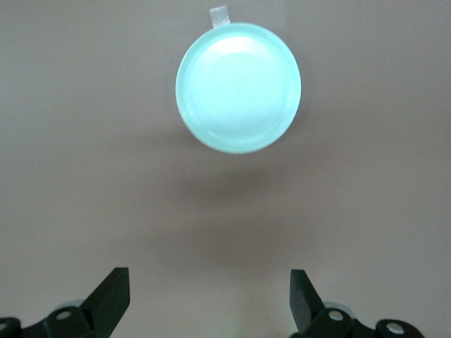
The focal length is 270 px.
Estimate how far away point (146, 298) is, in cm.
54.7
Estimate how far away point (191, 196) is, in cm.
47.0
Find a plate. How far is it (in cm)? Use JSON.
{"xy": [238, 81], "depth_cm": 40.3}
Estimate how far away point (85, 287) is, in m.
0.53
